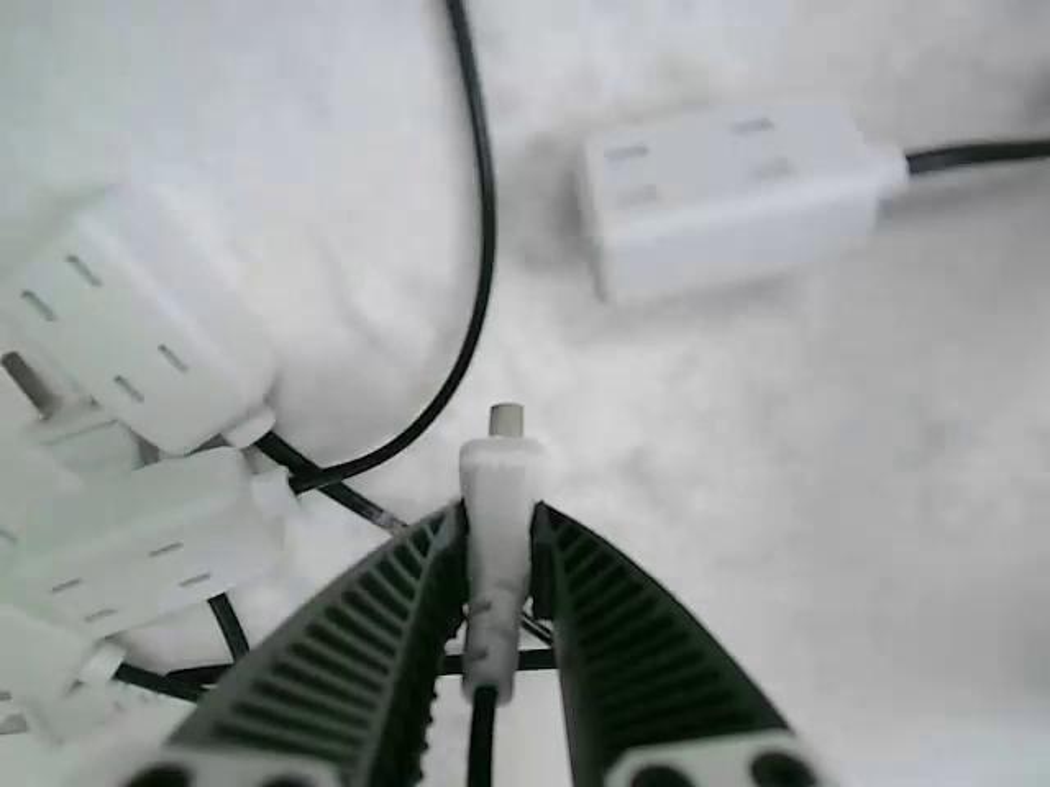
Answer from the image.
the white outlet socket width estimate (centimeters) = 3.1
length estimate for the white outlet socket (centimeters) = 5.6
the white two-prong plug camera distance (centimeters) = 12.1
